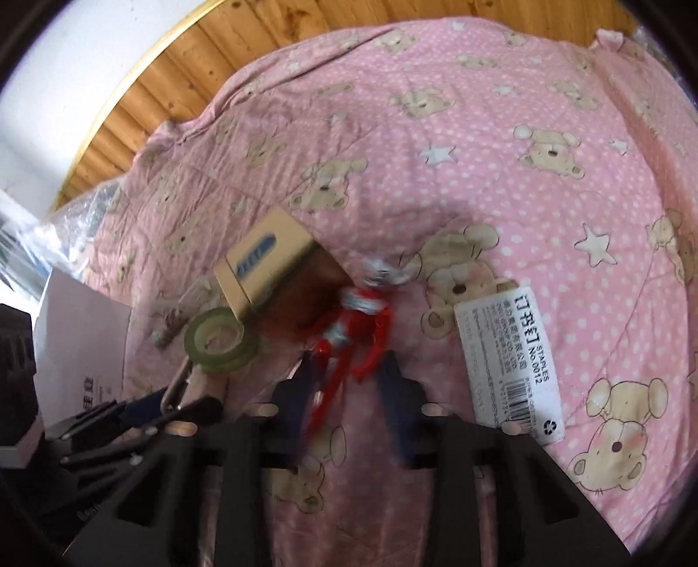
The spot at pixel (326, 59) is at a depth of 29.2 cm.
The straight-line distance between the soft pink quilt @ (502, 131) and the spot at pixel (489, 120) is 1.9 cm.
The depth at the spot at pixel (522, 195) is 13.0 cm.
In the real scene, the spot at pixel (326, 59) and the spot at pixel (203, 235) are separated by 31.4 cm, point to point.
Of the spot at pixel (489, 120) and the spot at pixel (563, 286), the one with the larger depth is the spot at pixel (489, 120).
The camera's distance to the soft pink quilt @ (502, 131) comes out to 15.5 cm.
